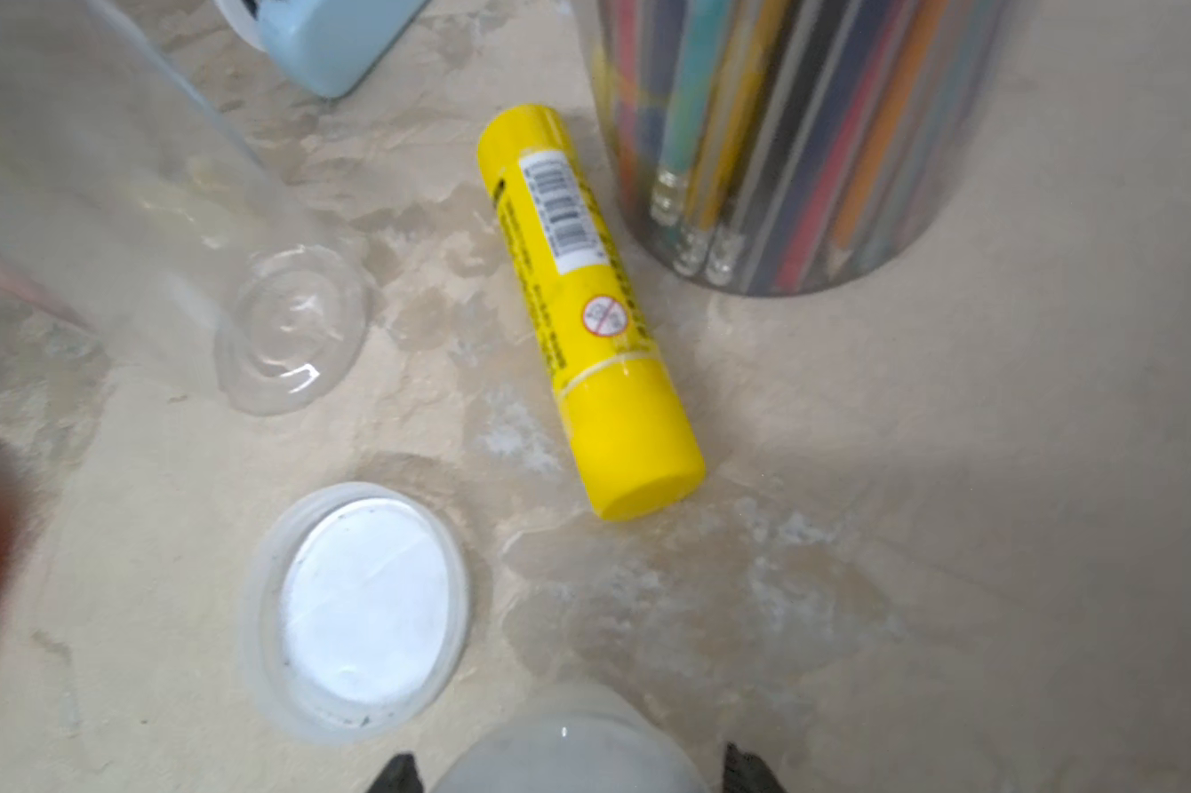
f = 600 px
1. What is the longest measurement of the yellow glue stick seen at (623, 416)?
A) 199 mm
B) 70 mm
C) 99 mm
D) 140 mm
C
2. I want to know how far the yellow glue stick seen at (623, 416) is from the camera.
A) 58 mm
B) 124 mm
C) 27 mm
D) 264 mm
B
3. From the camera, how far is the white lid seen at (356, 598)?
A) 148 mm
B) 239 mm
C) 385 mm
A
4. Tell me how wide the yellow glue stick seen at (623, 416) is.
22 mm
